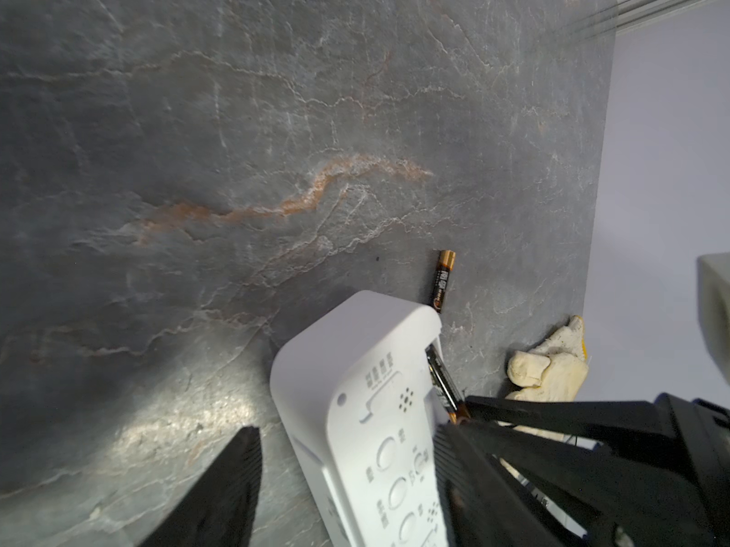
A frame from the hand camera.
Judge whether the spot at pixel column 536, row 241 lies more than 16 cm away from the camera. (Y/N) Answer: Y.
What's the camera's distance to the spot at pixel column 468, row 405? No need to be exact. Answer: 15 cm.
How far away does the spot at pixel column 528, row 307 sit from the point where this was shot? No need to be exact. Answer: 37 cm.
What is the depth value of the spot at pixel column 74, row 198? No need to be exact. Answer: 9 cm.
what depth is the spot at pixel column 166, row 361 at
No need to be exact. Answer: 11 cm.
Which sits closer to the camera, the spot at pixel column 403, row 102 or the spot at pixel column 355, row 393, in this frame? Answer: The spot at pixel column 355, row 393.
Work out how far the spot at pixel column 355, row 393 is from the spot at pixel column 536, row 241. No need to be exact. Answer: 34 cm.
